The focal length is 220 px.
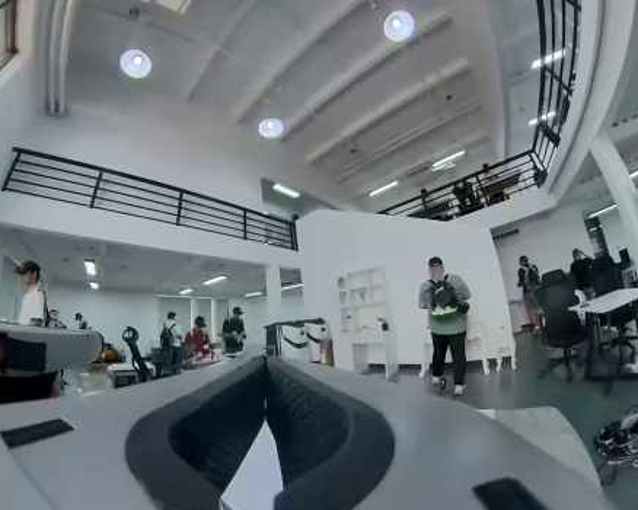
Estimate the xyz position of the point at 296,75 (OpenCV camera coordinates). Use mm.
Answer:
(-355, -4349, 4465)

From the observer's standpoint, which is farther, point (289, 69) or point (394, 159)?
point (394, 159)

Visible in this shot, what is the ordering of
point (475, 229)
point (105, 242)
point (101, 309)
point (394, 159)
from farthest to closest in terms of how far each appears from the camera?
point (394, 159) → point (101, 309) → point (475, 229) → point (105, 242)

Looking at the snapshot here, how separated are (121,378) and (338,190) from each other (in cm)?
844.2

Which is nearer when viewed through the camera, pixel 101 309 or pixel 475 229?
pixel 475 229

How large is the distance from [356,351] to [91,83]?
24.997 ft

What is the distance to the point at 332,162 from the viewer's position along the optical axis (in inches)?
297.97

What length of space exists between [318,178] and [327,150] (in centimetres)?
107.2

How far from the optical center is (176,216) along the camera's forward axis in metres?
3.475

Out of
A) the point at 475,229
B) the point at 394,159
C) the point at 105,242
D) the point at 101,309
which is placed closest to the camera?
the point at 105,242

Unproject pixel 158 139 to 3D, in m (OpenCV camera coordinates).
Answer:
(-3.217, -2.451, 3.457)

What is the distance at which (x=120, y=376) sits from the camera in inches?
81.76

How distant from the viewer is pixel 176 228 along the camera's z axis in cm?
332.8

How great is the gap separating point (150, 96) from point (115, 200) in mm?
2760

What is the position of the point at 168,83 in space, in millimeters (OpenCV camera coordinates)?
(-3188, -3939, 3446)

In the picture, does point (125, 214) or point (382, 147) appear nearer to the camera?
point (125, 214)

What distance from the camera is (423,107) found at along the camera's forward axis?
18.610 ft

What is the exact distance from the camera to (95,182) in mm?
2369

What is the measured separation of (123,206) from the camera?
2.784m

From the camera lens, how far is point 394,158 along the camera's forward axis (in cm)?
761.9

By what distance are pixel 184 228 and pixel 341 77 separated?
5.089 metres

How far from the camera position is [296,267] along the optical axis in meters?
5.484

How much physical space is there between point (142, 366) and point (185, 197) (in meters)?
3.260
